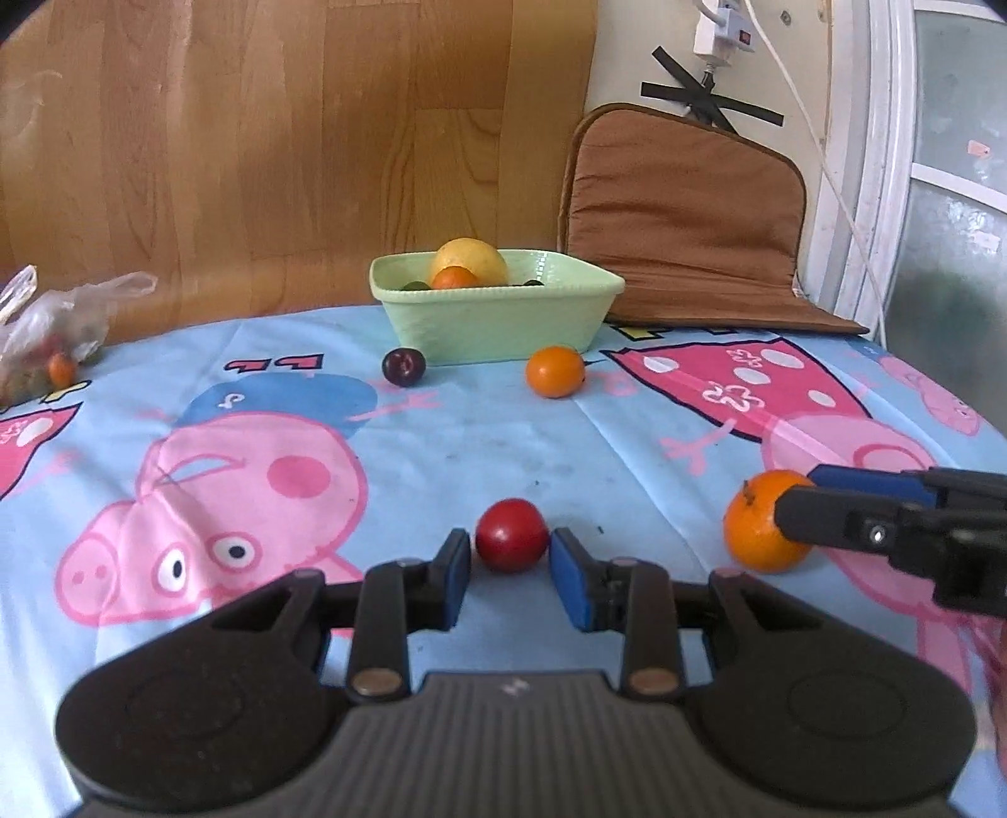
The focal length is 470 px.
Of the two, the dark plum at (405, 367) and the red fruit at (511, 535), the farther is the dark plum.
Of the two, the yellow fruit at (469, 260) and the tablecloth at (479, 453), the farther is the yellow fruit.
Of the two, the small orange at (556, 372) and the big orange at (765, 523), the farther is the small orange.
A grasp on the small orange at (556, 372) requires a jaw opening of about 3.5 cm.
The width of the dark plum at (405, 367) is 2.7 cm.
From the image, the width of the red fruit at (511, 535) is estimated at 2.5 cm.
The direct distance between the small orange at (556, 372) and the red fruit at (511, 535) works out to 13.1 cm.
